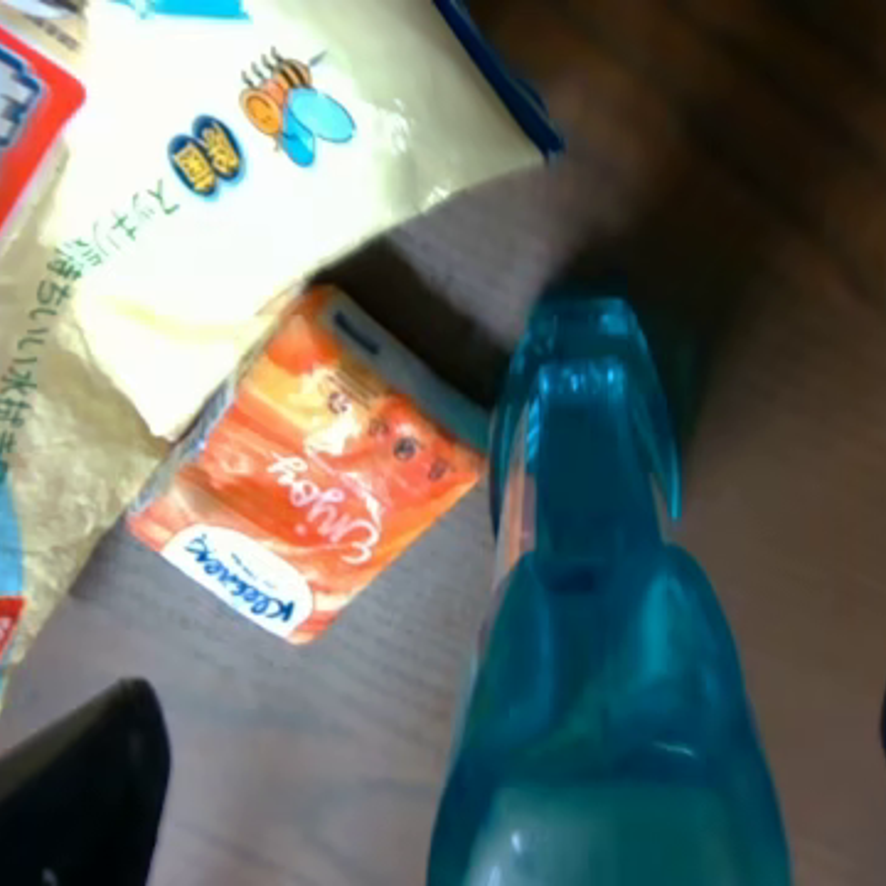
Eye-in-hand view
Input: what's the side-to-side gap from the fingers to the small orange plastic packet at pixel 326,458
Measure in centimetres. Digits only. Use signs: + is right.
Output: -4
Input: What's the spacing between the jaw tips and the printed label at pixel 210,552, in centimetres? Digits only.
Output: 11
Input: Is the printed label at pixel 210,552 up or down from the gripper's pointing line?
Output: down
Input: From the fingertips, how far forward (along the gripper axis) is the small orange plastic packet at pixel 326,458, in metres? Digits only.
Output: 0.08
